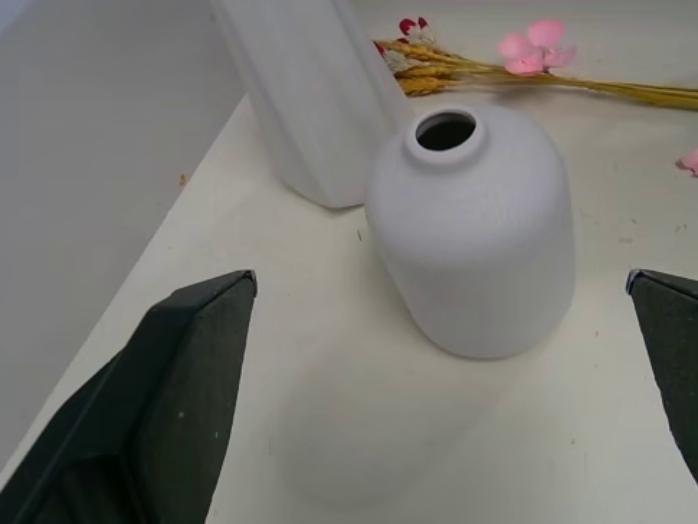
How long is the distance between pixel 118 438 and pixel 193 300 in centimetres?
2.7

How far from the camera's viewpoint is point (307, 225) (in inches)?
9.26

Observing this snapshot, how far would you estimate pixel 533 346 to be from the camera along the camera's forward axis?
0.569 ft

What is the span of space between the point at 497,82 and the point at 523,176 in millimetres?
135

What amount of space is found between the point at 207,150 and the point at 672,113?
22.1cm

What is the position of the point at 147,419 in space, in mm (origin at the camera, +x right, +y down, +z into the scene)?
(-22, 17, 62)

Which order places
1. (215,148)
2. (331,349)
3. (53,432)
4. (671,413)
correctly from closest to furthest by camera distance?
(53,432) → (671,413) → (331,349) → (215,148)

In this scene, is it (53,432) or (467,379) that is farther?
(467,379)

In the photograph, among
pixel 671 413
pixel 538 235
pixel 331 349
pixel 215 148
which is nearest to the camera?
pixel 671 413

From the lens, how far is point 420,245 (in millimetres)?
142

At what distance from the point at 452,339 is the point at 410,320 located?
27mm

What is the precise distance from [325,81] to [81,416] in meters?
0.150

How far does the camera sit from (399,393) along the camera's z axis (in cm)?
18.1

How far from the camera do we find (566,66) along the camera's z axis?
0.814 feet

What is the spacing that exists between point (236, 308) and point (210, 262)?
14.9 cm

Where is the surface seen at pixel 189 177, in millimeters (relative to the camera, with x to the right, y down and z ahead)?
(-82, -43, 295)

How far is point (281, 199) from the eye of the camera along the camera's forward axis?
24.9 cm

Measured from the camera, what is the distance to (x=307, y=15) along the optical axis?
0.176 meters

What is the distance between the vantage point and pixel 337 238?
0.226 metres

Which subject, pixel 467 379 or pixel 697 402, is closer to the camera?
pixel 697 402

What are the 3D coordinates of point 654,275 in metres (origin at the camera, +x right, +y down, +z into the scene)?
(0.053, 0.002, 0.095)

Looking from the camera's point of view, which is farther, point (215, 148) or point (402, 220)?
point (215, 148)

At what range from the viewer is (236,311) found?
0.098m
